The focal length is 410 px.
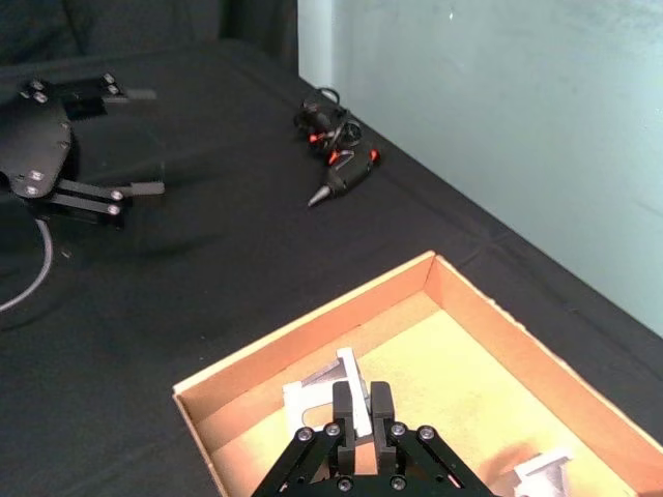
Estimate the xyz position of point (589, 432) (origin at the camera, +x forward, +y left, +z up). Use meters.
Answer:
(0.252, -0.161, -0.114)

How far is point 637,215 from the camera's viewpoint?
0.547 metres

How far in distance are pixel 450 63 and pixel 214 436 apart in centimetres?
69.5

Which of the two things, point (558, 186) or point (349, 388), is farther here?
point (558, 186)

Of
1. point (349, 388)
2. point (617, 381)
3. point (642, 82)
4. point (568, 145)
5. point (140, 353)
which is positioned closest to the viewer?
point (349, 388)

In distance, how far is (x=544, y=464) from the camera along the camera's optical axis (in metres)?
0.206

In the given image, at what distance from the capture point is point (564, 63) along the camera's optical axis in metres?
0.553

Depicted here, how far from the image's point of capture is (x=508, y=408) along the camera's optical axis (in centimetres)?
26.9

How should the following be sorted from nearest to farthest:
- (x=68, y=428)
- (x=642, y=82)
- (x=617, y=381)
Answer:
1. (x=68, y=428)
2. (x=617, y=381)
3. (x=642, y=82)

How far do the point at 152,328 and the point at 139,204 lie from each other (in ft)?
0.297

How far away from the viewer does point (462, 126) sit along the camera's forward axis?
0.731 m

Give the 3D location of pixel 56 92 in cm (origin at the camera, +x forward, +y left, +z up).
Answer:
(25.7, 17.4, 10.0)

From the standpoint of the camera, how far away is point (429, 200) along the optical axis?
0.419m

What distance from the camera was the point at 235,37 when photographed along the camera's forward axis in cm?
76.8

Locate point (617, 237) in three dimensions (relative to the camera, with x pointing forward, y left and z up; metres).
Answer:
(0.578, -0.411, 0.017)

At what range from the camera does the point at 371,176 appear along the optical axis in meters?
0.439

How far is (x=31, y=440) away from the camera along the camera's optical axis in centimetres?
22.9

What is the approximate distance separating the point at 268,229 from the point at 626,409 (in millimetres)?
303

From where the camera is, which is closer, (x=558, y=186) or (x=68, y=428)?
(x=68, y=428)

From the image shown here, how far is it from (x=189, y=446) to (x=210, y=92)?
45.4cm

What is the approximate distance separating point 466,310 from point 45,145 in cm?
29.4

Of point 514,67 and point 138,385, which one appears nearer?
point 138,385

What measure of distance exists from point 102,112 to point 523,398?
0.346 metres
